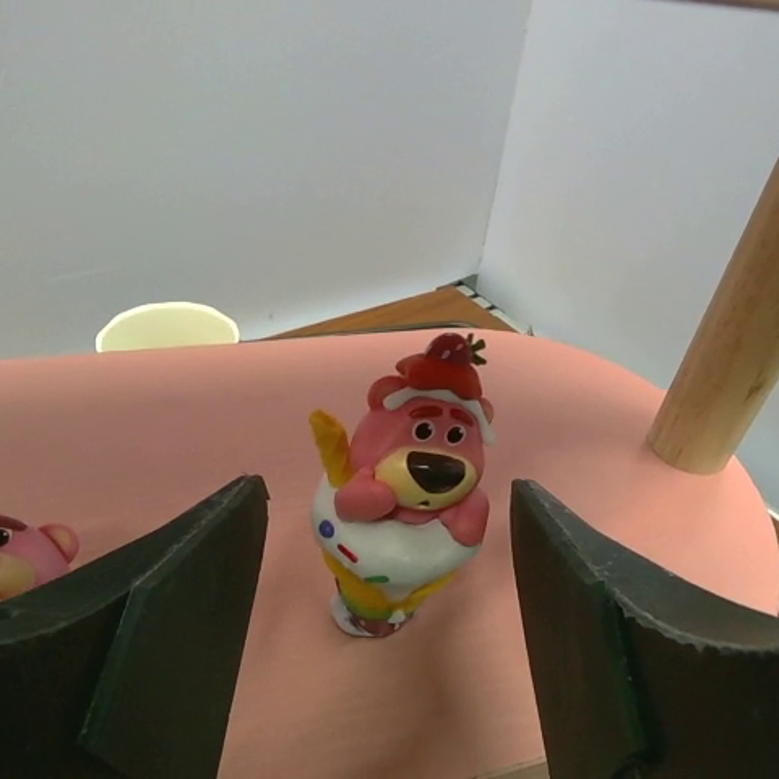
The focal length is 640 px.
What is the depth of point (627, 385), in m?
0.266
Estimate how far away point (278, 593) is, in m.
0.172
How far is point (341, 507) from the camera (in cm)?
12.6
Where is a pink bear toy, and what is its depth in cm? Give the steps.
Position in the image: (400, 512)
Edge pixels: (320, 485), (477, 485)
Size in the image = 477 - 320 = 157 px
Real size ~ 3.3 cm
Distance = focal length * real size / size in the image = 640 * 3.3 / 157 = 13.5 cm
